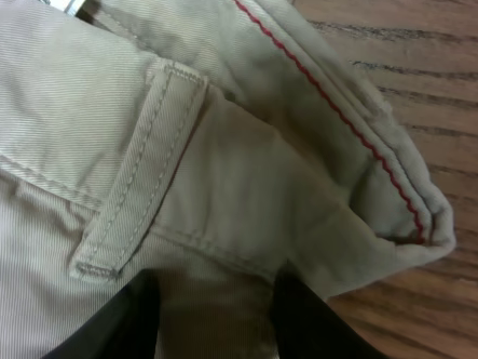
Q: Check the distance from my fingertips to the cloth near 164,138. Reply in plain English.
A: The gap is 4.4 centimeters.
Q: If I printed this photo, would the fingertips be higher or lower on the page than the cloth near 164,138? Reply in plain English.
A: The fingertips are lower in the photo.
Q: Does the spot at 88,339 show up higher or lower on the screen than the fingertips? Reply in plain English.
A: In the 2D image, the spot at 88,339 appears lower than the fingertips.
